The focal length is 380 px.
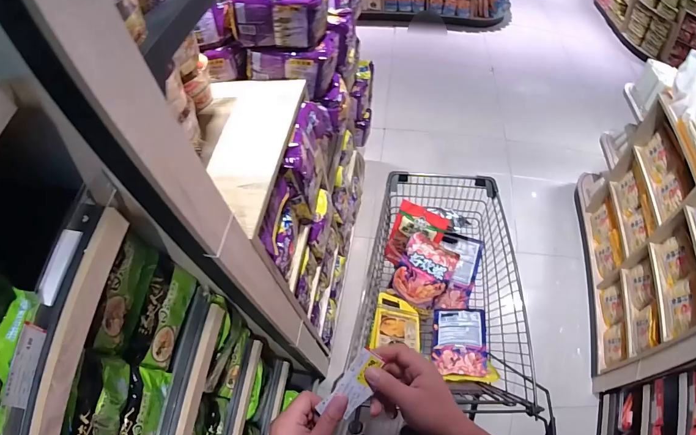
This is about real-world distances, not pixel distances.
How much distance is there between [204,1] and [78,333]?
48.3cm

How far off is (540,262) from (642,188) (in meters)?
0.807

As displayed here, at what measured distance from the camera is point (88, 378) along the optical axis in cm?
33.8

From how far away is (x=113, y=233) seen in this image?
367mm

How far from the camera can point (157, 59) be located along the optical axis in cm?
40.2

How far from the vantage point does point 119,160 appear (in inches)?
13.86

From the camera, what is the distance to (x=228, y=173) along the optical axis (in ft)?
2.416

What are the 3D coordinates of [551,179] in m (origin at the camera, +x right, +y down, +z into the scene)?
(1.128, -0.218, 1.859)

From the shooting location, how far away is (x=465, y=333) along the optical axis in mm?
1097

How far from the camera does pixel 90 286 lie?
330 mm

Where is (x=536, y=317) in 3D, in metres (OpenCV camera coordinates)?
(1.169, 0.596, 2.051)

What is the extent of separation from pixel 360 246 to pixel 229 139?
1130 mm

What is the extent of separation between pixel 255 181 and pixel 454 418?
0.548 metres

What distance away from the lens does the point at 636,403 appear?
1.090 metres

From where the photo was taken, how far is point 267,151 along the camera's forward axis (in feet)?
2.482

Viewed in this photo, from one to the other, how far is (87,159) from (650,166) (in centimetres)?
171.9

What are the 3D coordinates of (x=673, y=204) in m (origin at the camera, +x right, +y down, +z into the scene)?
(1.194, -0.066, 0.985)

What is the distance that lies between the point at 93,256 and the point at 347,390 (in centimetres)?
34.3
